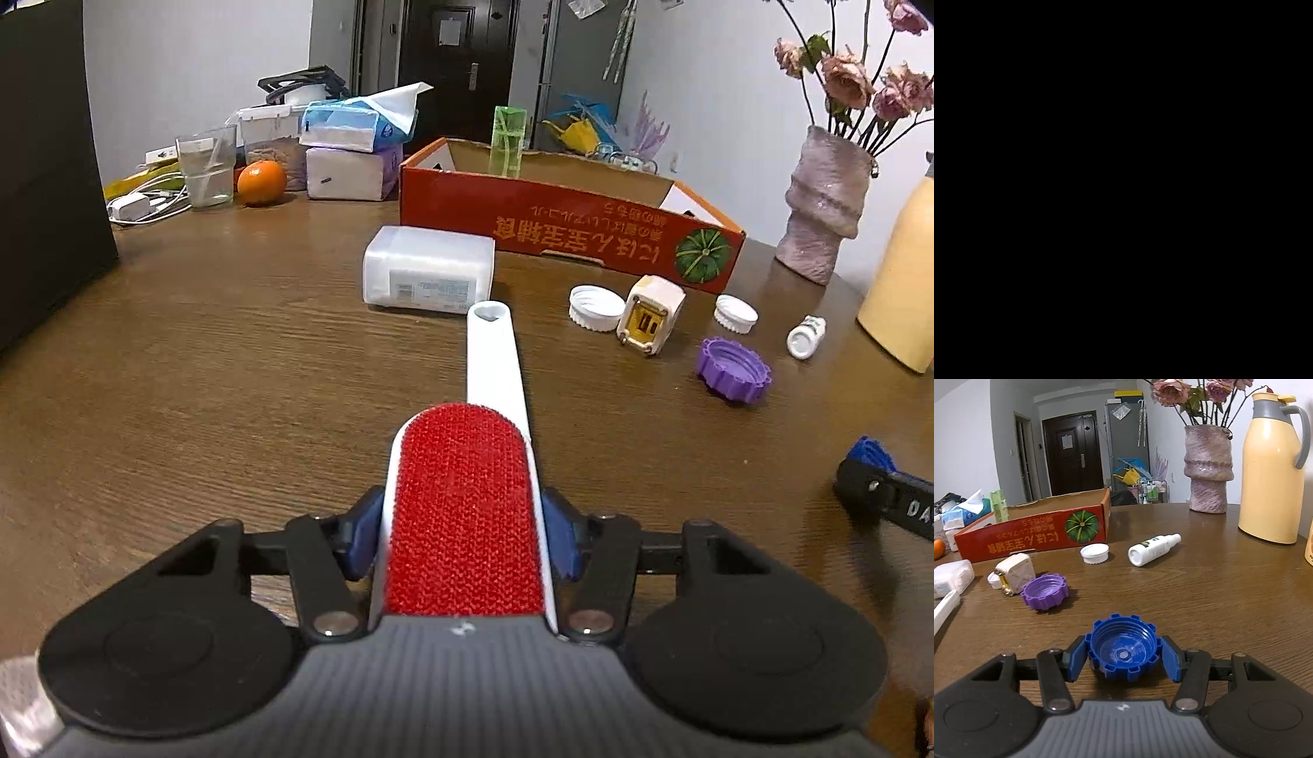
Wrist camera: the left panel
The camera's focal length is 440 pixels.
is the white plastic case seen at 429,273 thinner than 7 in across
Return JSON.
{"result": true}
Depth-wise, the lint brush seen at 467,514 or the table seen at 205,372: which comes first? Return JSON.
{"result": "lint brush"}
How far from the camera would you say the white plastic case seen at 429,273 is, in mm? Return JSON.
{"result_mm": 255}
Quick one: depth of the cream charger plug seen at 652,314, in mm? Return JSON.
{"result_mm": 259}
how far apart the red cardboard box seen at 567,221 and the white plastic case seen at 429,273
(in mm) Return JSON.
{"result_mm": 165}
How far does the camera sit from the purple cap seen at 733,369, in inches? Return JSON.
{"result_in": 10.0}
